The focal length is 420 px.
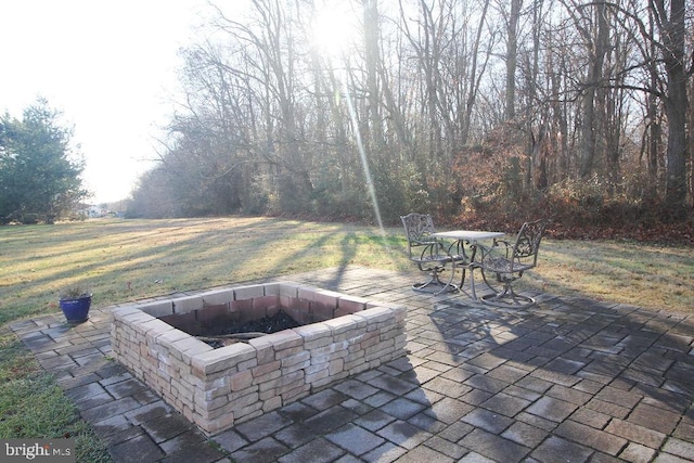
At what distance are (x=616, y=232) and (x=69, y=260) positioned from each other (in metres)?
13.2

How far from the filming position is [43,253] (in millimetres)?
11609

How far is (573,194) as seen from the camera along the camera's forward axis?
1098 centimetres

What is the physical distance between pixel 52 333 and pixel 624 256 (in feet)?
30.0

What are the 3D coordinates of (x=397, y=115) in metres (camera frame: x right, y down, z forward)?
(2.04, -4.70, 16.84)

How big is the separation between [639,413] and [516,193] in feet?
35.5

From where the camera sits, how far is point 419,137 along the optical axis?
17766 mm

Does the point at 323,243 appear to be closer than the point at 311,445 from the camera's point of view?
No

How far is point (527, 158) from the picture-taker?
1331cm

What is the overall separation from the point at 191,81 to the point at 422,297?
19695mm

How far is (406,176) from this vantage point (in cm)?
1498

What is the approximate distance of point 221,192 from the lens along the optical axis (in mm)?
29406

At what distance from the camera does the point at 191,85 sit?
21.4 meters

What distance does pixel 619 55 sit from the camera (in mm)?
11758

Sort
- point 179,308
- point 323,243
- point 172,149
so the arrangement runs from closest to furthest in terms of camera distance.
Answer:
point 179,308, point 323,243, point 172,149

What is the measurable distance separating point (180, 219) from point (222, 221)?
20.1 feet

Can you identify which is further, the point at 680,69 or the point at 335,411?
the point at 680,69

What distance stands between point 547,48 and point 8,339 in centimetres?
1107

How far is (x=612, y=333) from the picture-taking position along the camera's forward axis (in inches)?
150

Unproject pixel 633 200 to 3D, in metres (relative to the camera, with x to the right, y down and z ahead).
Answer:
(7.00, -0.77, 10.15)

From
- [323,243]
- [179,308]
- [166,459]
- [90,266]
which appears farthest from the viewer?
[323,243]

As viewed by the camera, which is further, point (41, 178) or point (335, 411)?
point (41, 178)

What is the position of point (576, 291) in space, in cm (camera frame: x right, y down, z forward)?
(302, 78, 547)
